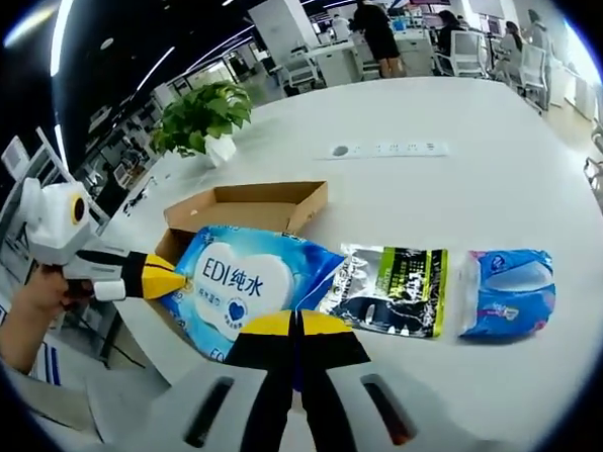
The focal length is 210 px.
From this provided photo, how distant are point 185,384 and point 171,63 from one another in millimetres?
7387

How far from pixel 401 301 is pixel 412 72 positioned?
293.2cm

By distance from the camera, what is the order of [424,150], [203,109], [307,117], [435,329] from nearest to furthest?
[435,329] → [424,150] → [203,109] → [307,117]

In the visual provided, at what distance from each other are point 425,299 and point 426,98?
2.071 feet

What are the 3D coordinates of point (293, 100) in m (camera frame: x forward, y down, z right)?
(0.909, -0.609, -0.034)

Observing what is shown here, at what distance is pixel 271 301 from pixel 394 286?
0.594 feet

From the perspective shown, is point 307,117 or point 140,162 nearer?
point 307,117

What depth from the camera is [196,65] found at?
441.2 cm

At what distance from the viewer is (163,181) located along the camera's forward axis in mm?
950

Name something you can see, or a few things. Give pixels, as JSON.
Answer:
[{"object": "blue-white soft pack", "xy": [506, 293]}]

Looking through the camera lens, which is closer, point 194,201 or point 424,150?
point 424,150

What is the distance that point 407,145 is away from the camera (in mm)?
405

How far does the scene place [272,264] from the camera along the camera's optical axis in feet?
0.479

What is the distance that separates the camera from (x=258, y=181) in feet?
1.736

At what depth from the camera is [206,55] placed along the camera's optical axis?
426.4 centimetres

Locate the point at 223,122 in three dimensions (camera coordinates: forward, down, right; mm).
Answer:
(585, -325, -247)

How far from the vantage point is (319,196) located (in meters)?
0.325

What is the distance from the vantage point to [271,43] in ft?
12.596
